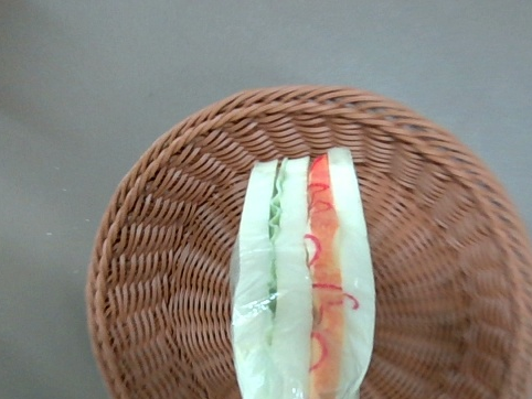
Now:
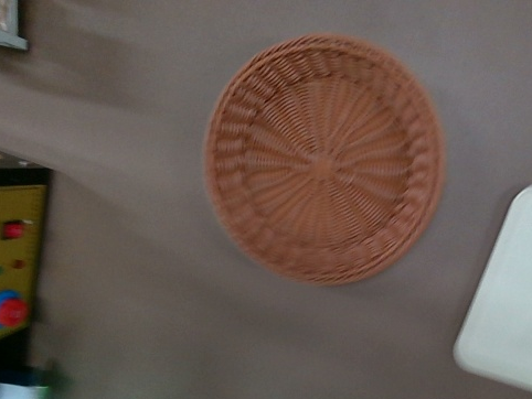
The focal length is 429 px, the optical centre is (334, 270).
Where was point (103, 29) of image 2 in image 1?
out of view
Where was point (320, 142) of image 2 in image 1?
hidden
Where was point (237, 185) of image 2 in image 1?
[152, 300]
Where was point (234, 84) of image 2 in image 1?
[180, 135]
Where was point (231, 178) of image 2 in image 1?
[142, 286]
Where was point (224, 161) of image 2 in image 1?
[135, 258]
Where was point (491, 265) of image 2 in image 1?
out of view
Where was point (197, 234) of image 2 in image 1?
[71, 346]
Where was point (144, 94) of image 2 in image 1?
[35, 94]
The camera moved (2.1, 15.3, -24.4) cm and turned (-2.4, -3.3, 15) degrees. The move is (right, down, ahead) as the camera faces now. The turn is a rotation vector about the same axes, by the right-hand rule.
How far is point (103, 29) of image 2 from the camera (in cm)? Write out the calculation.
Match in image 1: out of view, so can't triangulate
Estimated depth ~ 56.3 cm
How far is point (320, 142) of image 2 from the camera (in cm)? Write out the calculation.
Match in image 1: hidden, so can't triangulate
Estimated depth ~ 55.2 cm
